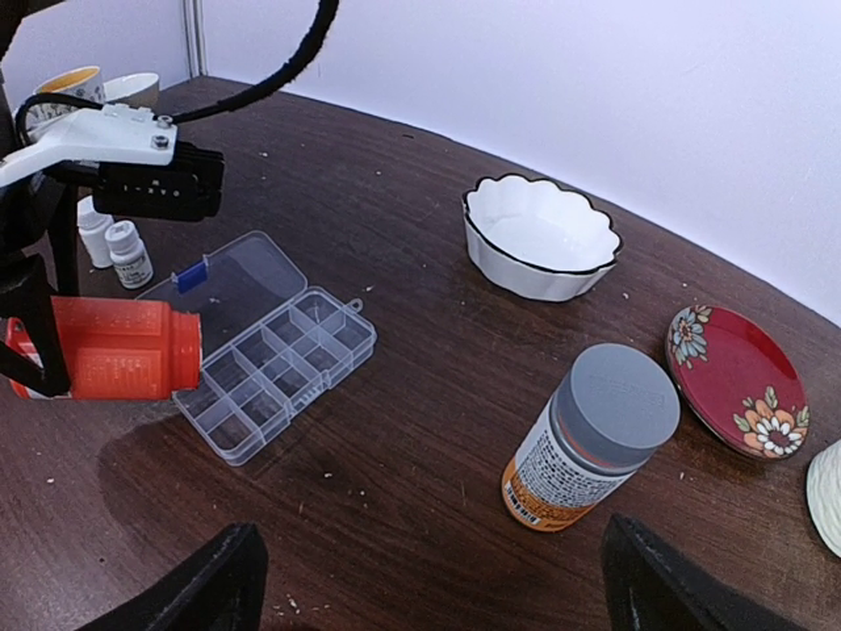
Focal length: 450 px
Prompt: Once the photo is flipped top to bottom, which side of the frame holds the bottle at (129,349), left or right?
Response: left

Prompt: Which direction in the camera image, right or left, would you advise sending the gripper so it ends up farther from the bottle at (129,349)?
Response: right

